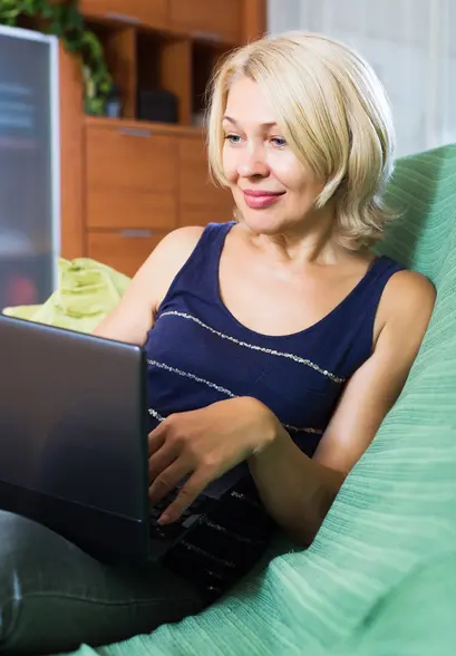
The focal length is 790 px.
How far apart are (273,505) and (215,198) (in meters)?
3.04

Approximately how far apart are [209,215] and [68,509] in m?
3.22

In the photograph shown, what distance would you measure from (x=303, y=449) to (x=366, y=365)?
0.44ft

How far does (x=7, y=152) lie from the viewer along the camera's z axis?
3.27 m

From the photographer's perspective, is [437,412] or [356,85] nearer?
[437,412]

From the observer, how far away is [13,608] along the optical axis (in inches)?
25.9

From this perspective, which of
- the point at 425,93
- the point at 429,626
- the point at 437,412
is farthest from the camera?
the point at 425,93

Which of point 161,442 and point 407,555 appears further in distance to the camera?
point 161,442

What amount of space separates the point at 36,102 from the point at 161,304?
2401 mm

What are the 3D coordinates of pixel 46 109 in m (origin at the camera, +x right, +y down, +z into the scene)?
(-0.76, -0.92, 3.33)

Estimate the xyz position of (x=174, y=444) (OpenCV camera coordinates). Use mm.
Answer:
(-54, 118, 802)

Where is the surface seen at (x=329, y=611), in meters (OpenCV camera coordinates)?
(0.08, 0.22, 0.61)

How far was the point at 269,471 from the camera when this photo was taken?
865 mm

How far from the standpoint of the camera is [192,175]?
3730 millimetres

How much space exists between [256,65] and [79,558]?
66cm

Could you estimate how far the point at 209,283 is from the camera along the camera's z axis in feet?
3.74

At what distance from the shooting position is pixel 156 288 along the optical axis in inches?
47.4

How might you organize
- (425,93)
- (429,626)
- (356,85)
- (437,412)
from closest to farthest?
(429,626) < (437,412) < (356,85) < (425,93)

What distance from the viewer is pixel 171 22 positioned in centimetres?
364

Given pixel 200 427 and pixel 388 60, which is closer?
pixel 200 427

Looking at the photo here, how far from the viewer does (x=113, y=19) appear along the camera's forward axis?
344 centimetres

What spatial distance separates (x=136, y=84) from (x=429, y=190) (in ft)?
8.97

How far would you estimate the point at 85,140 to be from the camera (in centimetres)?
339
